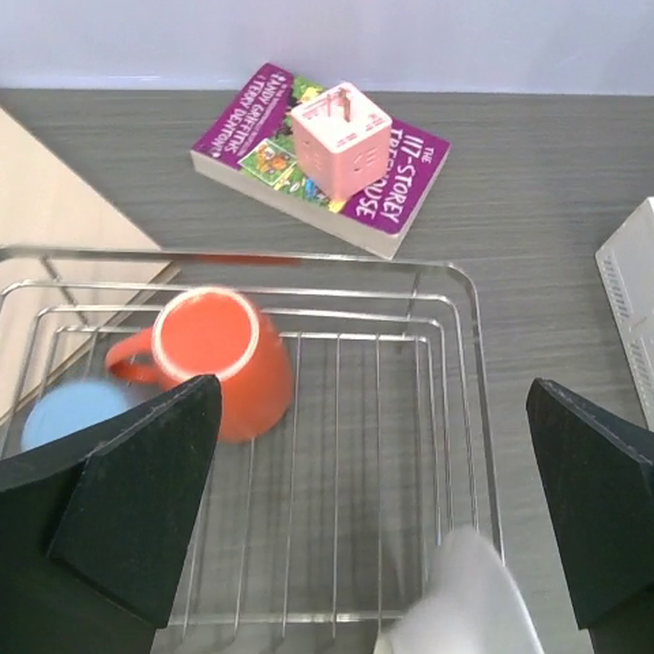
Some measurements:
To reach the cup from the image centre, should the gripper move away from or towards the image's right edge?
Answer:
Away from
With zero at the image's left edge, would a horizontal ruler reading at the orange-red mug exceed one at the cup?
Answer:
Yes
